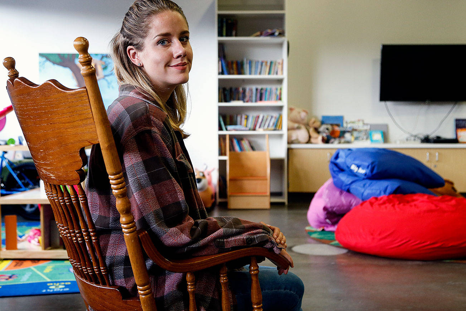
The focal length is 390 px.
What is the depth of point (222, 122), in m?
4.984
